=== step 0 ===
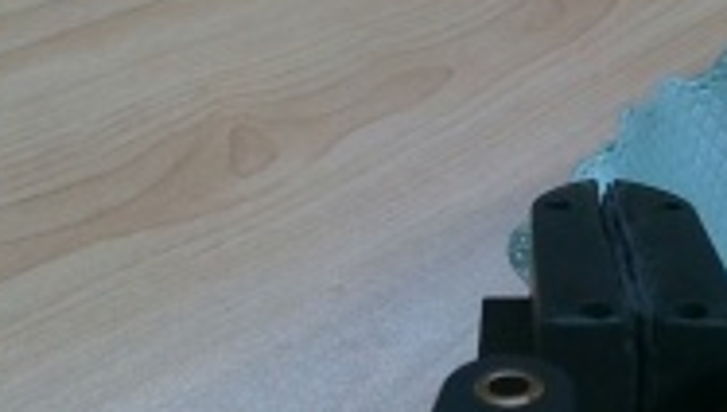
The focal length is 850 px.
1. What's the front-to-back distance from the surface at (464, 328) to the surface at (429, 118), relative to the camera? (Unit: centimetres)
3.4
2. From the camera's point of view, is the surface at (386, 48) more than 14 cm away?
yes
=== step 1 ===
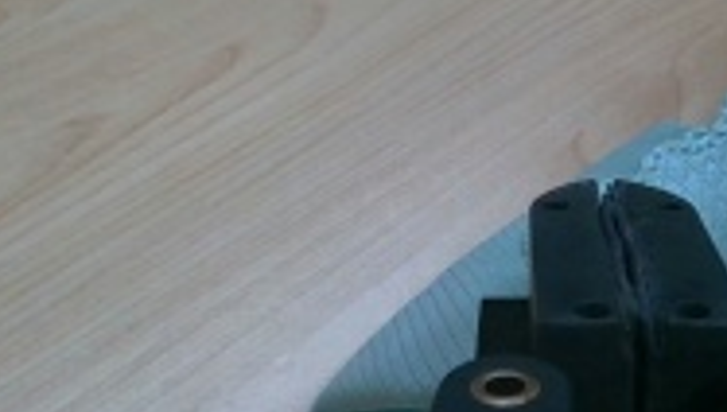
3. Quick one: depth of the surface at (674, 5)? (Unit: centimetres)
29.4
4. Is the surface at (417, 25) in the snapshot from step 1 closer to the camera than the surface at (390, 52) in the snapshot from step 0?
no
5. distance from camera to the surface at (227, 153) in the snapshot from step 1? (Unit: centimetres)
24.1
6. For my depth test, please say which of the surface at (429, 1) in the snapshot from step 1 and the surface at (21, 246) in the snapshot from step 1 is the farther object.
surface at (429, 1) in the snapshot from step 1
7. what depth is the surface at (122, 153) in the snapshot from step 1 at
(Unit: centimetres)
24.1
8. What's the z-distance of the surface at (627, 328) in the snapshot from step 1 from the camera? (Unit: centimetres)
7.8
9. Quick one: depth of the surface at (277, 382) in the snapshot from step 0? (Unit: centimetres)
17.6
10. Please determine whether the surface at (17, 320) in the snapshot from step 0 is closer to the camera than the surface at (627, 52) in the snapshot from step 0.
yes
